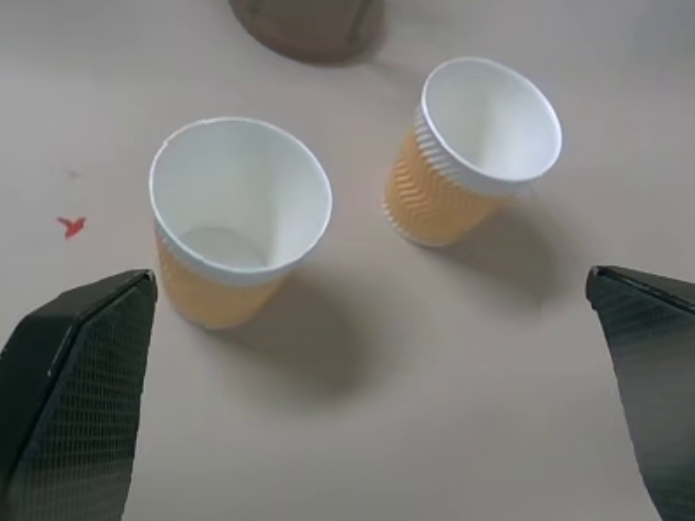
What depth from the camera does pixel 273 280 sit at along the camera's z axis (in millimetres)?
294

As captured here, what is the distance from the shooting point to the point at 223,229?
356 millimetres

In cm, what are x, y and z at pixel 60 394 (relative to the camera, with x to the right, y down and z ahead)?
(-2.8, 1.3, 6.7)

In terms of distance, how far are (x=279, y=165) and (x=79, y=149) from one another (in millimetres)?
117

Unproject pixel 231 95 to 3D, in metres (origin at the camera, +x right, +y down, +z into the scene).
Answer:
(-0.068, -0.097, 0.397)

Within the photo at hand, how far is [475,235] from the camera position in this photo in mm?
409

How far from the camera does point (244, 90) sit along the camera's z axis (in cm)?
40.1

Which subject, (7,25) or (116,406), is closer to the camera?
(116,406)

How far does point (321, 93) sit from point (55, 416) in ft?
1.220

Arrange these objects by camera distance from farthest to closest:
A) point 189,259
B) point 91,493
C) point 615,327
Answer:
1. point 189,259
2. point 615,327
3. point 91,493

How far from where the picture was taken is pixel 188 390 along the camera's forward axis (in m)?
0.315

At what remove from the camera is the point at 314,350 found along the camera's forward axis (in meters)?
0.345

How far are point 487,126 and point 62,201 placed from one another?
0.225m

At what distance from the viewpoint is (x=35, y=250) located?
319 millimetres

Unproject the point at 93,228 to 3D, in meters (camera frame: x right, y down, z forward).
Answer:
(-0.125, -0.016, 0.333)

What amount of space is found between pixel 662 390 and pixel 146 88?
348 millimetres

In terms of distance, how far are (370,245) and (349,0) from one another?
0.596ft

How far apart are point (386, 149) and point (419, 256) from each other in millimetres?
71

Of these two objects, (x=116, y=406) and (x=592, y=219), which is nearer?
(x=116, y=406)

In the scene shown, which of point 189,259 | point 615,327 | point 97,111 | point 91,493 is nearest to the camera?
point 91,493

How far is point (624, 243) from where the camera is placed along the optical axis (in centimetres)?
44.1

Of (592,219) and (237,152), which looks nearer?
(237,152)

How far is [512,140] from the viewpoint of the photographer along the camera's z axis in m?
0.368
